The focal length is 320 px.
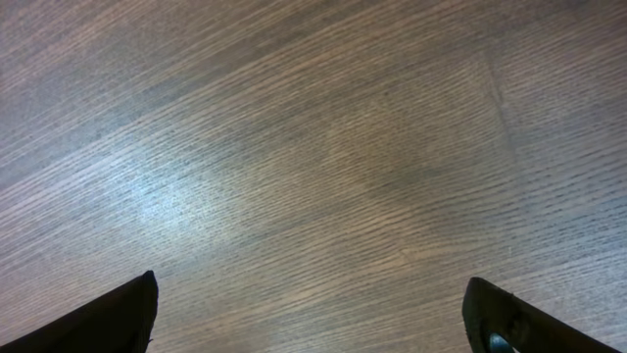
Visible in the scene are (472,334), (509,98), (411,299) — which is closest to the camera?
(472,334)

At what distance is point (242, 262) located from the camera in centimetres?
20.4

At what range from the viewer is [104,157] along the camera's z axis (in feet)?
0.674

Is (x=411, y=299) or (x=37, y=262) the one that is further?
(x=37, y=262)

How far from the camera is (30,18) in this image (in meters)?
0.198

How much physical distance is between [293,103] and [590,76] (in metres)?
0.156

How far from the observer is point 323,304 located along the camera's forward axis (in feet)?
0.658

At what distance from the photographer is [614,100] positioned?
162 mm

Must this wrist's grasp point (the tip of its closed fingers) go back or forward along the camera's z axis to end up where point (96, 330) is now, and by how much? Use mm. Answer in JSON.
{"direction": "back", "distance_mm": 26}

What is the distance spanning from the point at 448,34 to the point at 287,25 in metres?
0.087

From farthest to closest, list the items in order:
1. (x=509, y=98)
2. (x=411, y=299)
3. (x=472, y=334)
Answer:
1. (x=411, y=299)
2. (x=509, y=98)
3. (x=472, y=334)

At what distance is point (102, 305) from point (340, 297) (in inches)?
5.92

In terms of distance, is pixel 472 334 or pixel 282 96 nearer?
pixel 472 334

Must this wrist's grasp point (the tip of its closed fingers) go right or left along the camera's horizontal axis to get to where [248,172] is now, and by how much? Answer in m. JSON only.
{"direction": "left", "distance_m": 0.038}

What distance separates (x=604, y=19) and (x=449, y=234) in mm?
133

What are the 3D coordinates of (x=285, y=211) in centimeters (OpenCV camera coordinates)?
(-1.5, 2.2, 19.5)

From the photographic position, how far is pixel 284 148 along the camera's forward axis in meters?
0.189

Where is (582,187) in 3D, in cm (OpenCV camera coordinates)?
(14.7, 0.7, 17.1)

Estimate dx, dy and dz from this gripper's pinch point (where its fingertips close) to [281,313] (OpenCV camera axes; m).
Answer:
(-0.019, 0.054, 0.111)

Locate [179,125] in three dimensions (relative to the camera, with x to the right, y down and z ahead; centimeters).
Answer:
(-8.1, -3.1, 19.5)

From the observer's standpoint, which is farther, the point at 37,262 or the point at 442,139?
the point at 37,262

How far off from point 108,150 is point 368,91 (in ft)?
0.553

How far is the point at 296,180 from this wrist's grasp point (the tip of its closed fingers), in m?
0.101

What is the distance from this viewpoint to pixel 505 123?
17.1cm

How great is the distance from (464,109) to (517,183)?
0.051 metres

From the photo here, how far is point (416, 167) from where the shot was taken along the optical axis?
0.180 metres

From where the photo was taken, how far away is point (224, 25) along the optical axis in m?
0.183
